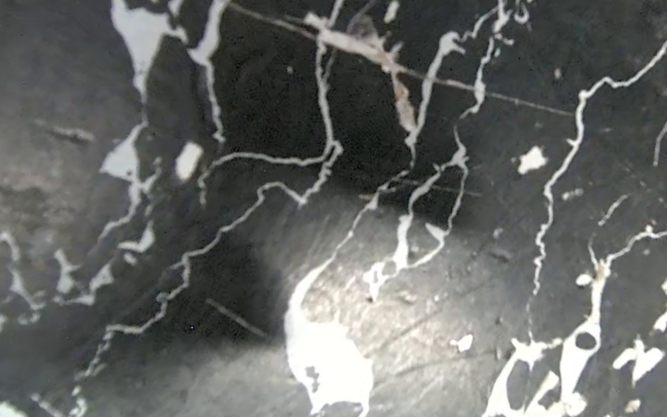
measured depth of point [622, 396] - 14.0 centimetres
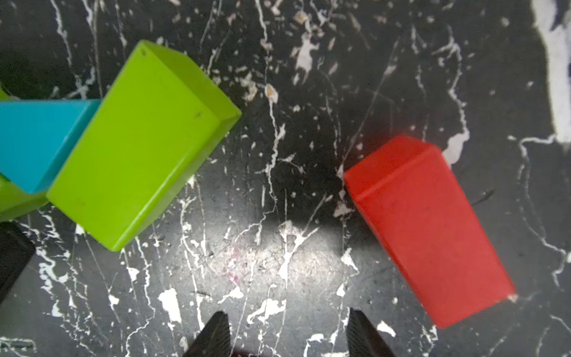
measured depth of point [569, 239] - 10.5 centimetres
